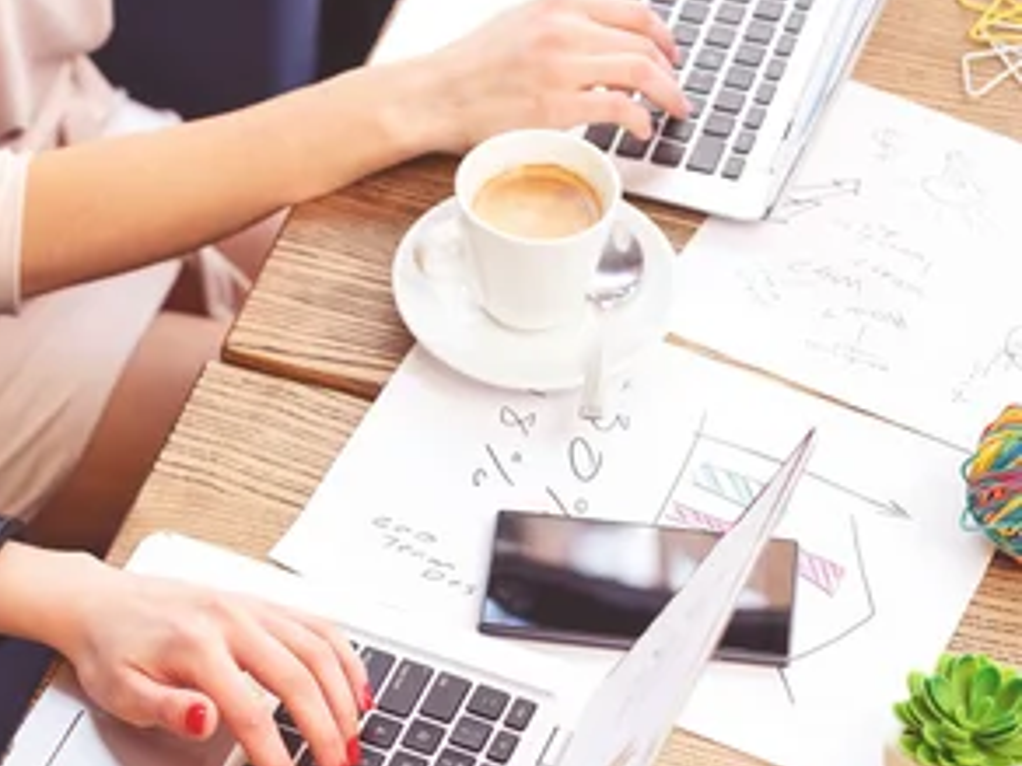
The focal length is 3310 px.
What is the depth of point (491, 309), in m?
1.441
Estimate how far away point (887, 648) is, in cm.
135.2
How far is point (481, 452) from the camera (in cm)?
141.6
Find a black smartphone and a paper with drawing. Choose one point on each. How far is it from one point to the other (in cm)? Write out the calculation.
Black smartphone: pixel (624, 585), depth: about 136.4 cm
Paper with drawing: pixel (666, 480), depth: about 140.4 cm
Offset in the image plane: about 5.2 cm
Depth offset = 140.4 - 136.4 = 4.0 cm
Straight-line distance = sqrt(offset in the image plane^2 + depth offset^2) = sqrt(5.2^2 + 4.0^2) = 6.6 cm
